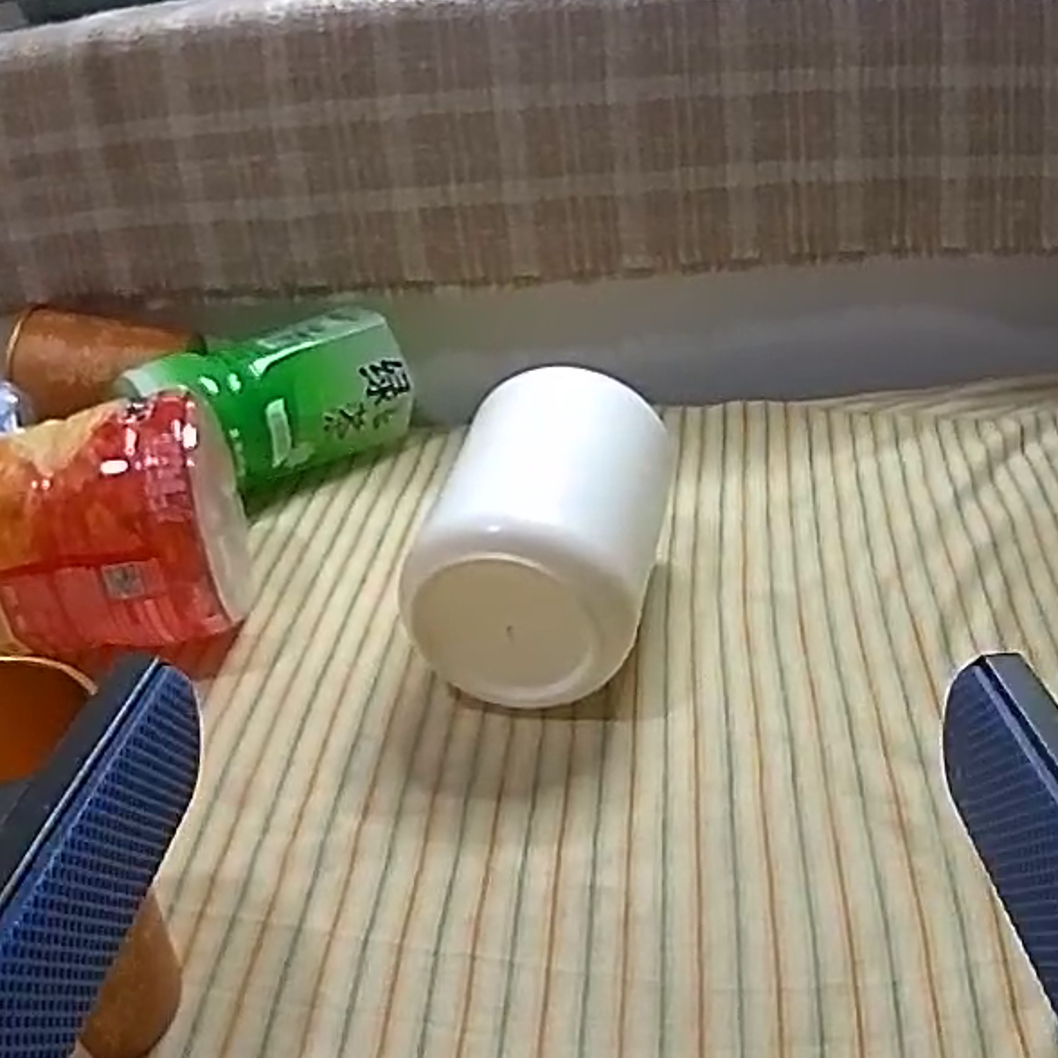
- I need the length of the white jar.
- roughly 112 mm
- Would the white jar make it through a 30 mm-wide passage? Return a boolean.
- false
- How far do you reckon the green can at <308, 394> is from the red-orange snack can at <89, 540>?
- roughly 134 mm
